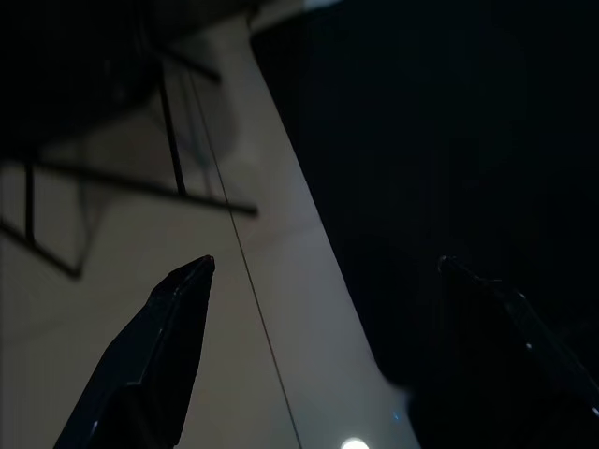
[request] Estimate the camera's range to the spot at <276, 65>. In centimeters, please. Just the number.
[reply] 80.1
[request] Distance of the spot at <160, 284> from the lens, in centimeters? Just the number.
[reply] 9.2
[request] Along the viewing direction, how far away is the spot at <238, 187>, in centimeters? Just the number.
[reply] 72.2
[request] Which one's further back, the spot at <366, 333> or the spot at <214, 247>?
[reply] spot at <214, 247>
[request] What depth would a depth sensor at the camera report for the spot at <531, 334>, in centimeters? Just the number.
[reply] 7.2
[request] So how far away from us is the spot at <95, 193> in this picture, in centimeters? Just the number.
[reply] 76.8
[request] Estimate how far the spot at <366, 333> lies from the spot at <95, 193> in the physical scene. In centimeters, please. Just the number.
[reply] 61.1
